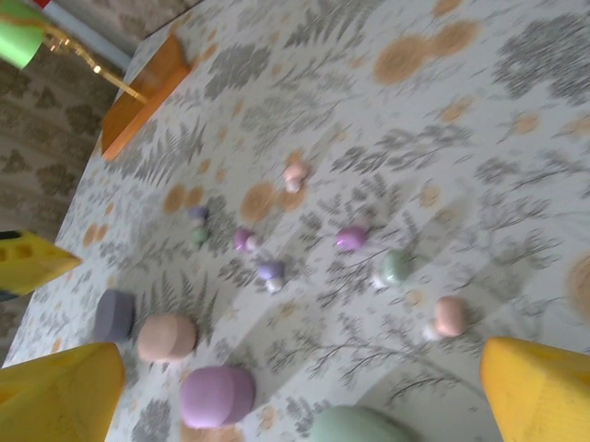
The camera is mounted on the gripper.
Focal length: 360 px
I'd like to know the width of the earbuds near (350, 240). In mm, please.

Probably around 21mm.

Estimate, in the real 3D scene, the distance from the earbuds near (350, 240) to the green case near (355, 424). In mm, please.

I get 110mm.

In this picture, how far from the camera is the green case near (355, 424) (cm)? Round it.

19cm.

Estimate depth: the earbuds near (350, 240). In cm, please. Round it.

Its depth is about 24cm.

